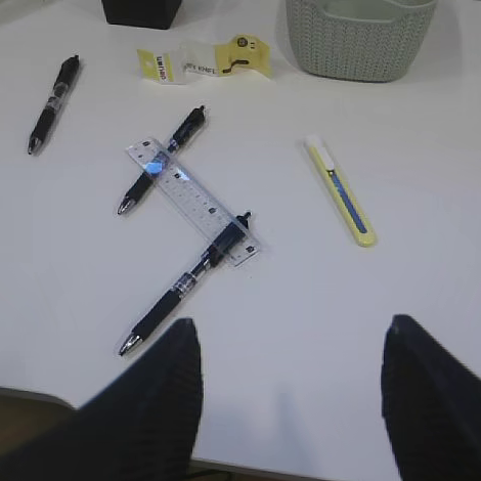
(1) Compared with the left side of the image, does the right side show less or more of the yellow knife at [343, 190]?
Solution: more
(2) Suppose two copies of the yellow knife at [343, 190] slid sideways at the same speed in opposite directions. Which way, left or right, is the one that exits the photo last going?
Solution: left
